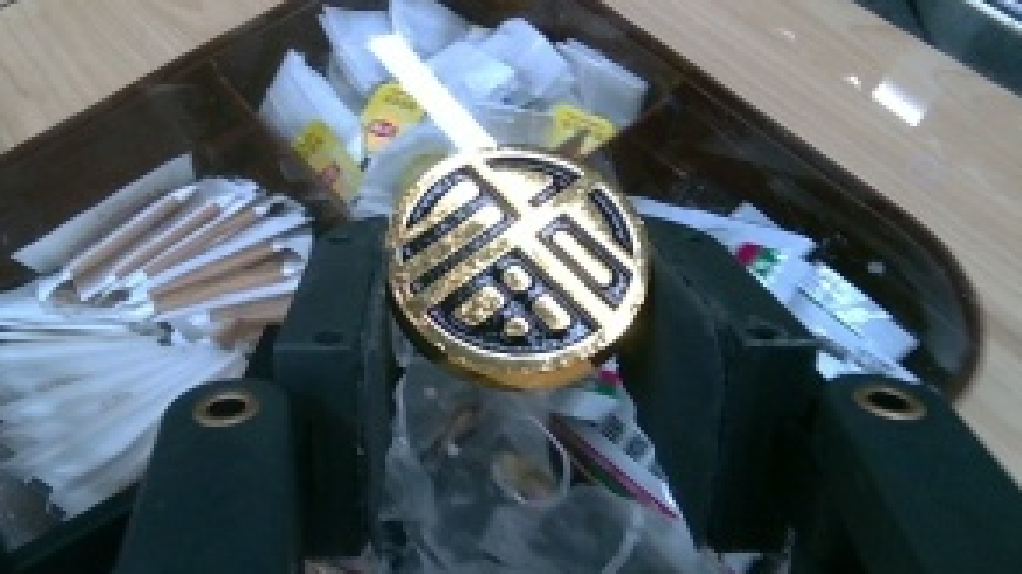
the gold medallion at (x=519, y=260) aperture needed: 1 in
